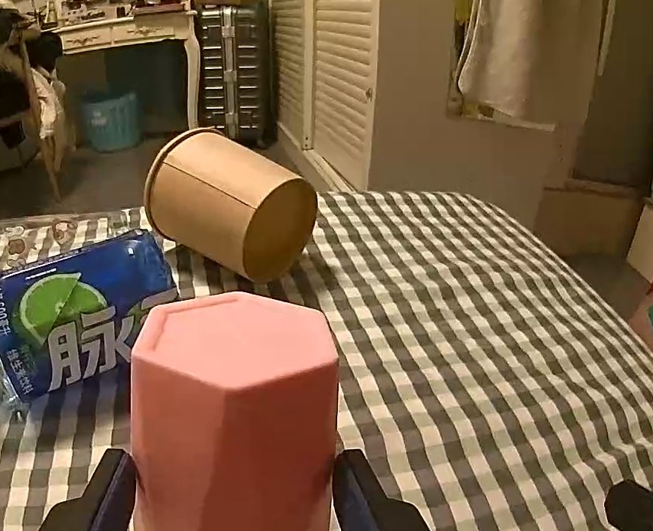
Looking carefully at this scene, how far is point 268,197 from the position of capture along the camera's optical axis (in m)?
0.266

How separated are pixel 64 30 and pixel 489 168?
1.781 meters

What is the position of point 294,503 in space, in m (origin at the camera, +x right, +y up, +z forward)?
(-0.006, -0.058, 0.105)

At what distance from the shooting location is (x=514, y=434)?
0.207 m

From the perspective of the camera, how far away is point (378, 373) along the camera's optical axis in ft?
0.780

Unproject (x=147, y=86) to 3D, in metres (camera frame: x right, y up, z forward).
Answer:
(-0.873, 0.957, 2.195)

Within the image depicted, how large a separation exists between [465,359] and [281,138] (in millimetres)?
2093

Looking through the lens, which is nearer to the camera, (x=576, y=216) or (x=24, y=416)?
(x=24, y=416)

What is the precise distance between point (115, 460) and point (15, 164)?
2.300 meters

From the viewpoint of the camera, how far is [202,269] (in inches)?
12.18

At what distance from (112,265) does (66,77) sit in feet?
7.970

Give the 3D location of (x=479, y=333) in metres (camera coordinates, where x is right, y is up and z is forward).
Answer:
(0.095, -0.038, 0.276)

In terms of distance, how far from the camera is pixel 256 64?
199.6 centimetres

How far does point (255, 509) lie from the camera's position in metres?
0.099

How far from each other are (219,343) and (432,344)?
181 mm

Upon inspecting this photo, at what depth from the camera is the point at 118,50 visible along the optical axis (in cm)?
205.9

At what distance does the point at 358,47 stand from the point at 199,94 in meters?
1.028

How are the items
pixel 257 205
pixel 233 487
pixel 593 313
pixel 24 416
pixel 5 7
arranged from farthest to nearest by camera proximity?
pixel 5 7 → pixel 593 313 → pixel 257 205 → pixel 24 416 → pixel 233 487

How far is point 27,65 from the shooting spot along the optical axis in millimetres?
1306

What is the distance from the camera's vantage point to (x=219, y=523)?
0.322 ft

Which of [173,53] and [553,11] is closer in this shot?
[553,11]

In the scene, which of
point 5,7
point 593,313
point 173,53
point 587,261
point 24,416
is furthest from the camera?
point 173,53
